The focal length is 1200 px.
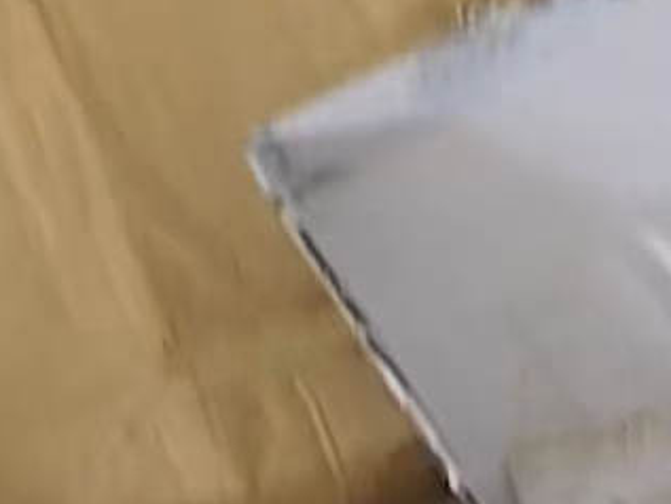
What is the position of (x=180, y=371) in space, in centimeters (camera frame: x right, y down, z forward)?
(-7.5, 5.9, 61.4)

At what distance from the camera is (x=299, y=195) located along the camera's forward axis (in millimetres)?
636

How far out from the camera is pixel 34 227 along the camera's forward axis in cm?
68.5

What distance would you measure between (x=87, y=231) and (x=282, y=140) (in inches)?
4.90

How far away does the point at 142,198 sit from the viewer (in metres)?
0.686

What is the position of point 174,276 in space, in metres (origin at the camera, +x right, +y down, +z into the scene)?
(-0.083, 0.013, 0.652)

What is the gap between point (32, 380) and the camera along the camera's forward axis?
63.3 centimetres

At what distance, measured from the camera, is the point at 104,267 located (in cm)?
66.3

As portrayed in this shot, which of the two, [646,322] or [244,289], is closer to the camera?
[646,322]

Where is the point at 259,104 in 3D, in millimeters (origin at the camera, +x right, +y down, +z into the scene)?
(-43, -86, 712)

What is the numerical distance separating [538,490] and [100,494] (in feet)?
0.716

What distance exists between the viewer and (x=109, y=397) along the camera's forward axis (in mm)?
617

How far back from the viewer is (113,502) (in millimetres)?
593

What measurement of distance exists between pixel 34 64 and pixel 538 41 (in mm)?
301

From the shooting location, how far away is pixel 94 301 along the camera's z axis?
0.652 m

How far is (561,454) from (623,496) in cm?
3.8

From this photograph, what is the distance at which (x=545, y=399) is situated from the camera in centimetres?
54.9

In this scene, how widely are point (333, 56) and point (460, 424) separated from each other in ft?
0.881

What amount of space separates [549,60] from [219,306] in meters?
0.218
